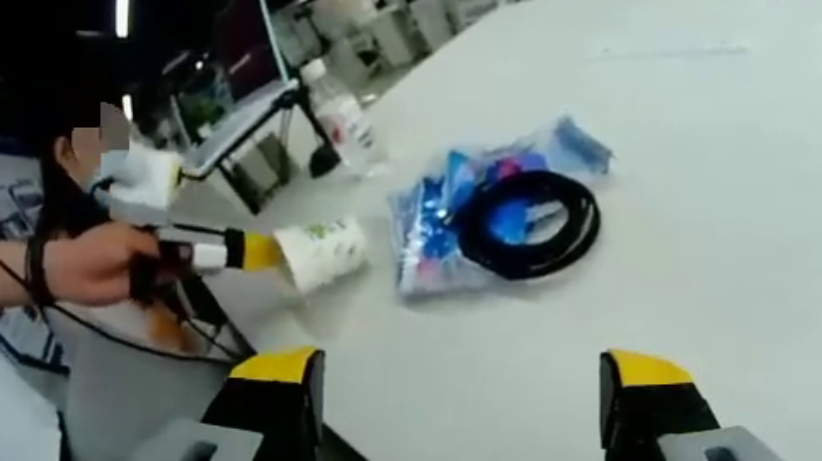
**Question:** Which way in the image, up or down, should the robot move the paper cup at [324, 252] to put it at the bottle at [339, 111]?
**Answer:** up

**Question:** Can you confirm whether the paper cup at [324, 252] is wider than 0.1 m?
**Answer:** no

